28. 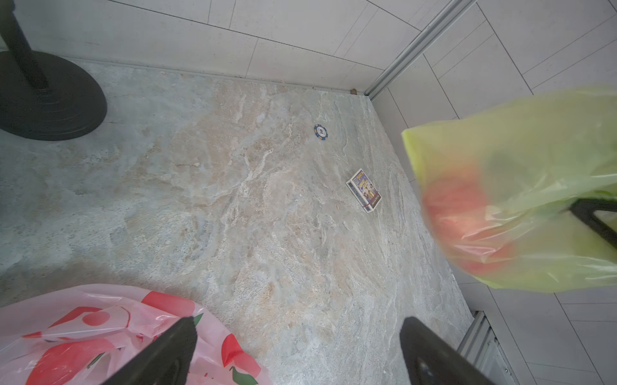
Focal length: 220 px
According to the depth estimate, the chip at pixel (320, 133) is 51 centimeters from the camera.
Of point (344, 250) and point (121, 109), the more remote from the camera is point (344, 250).
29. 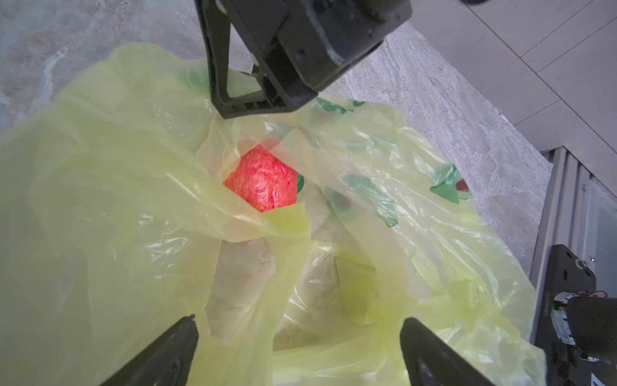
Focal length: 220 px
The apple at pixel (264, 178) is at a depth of 18 centimeters.
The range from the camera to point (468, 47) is 39 centimeters.
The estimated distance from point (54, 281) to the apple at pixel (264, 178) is 15 centimeters.
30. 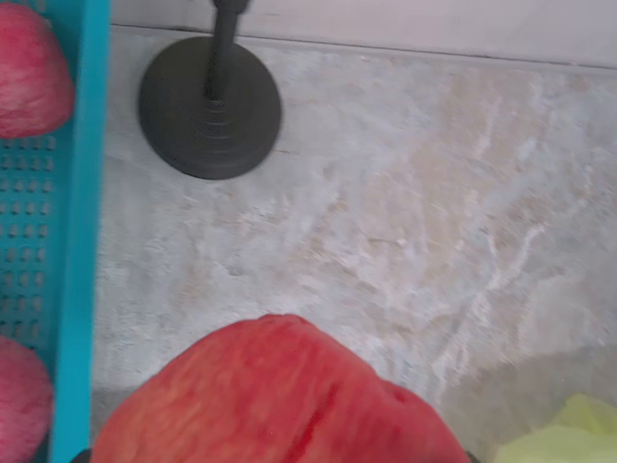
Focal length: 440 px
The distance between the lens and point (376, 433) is 7 centimeters.
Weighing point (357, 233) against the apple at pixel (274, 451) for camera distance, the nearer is the apple at pixel (274, 451).
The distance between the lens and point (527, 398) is 35 centimeters.
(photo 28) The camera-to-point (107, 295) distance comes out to 21 centimeters.
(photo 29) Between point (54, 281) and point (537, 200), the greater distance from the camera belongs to point (537, 200).
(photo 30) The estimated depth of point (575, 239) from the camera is 40 centimeters.
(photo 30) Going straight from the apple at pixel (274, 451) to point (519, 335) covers 34 centimeters.
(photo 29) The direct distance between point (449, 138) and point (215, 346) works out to 38 centimeters.
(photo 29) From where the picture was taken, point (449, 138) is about 32 centimeters away.
